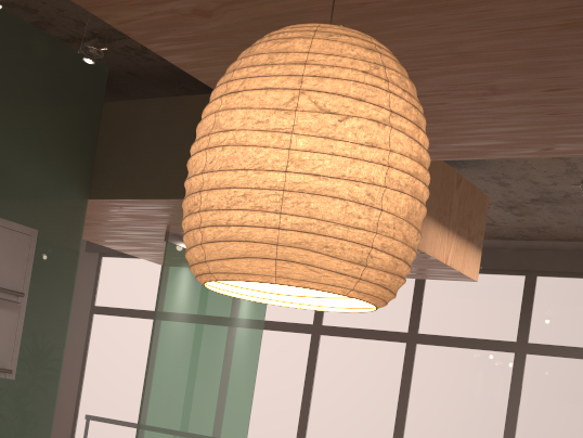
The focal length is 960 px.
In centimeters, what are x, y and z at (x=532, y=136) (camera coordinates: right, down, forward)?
(94, -31, 399)

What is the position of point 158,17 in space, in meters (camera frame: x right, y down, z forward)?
(-0.44, -0.66, 3.26)

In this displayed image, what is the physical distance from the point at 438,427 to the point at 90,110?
15.7 ft

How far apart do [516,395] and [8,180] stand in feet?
17.0

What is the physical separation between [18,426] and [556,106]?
3.18 metres

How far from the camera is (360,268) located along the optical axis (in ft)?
4.92

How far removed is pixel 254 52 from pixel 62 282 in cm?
397

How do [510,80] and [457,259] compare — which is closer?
[510,80]

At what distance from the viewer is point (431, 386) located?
8.87m

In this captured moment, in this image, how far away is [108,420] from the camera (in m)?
10.6

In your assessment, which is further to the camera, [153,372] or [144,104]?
[153,372]

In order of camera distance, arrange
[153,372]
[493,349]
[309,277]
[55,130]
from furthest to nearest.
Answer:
[493,349]
[153,372]
[55,130]
[309,277]

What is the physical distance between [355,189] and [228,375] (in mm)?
5504

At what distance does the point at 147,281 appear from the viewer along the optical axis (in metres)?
10.8

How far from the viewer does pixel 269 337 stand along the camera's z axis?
9.85 m

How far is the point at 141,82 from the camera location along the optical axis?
5.87 meters

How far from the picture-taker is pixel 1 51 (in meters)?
4.97

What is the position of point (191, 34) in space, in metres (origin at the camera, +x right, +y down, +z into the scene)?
(-0.35, -0.62, 3.37)

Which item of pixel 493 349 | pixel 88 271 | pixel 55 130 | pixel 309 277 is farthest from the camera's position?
pixel 88 271

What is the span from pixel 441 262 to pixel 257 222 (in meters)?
4.64

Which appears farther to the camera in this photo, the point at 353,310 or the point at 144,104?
the point at 144,104

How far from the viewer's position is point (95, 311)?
437 inches

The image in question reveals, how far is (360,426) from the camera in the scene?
9.11 metres
